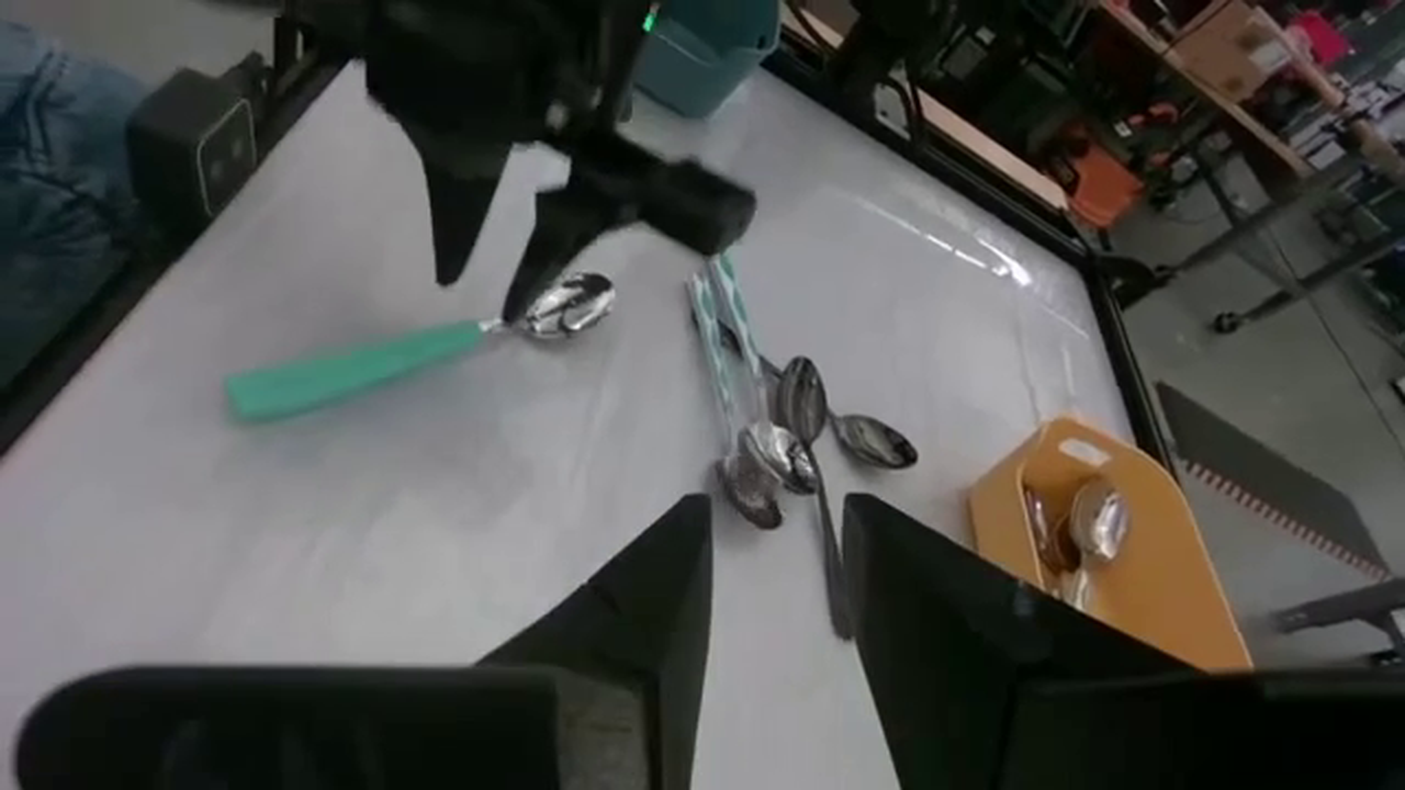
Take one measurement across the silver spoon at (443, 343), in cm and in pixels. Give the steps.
Actual size ~ 19.5 cm
Edges: (232, 406), (613, 293)
Size in pixels = sqrt((613 - 232)**2 + (406 - 293)**2) = 397 px
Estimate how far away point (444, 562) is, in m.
0.30
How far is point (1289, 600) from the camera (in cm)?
265.0
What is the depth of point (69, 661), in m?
0.22
